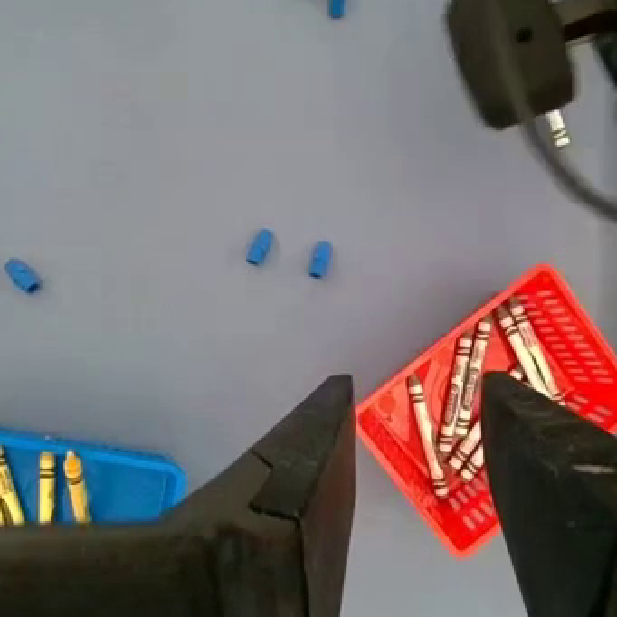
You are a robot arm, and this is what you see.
**Question:** How far off are the gripper fingertips from the red tray seen at column 594, row 371? (in meters)
**Answer:** roughly 0.307 meters

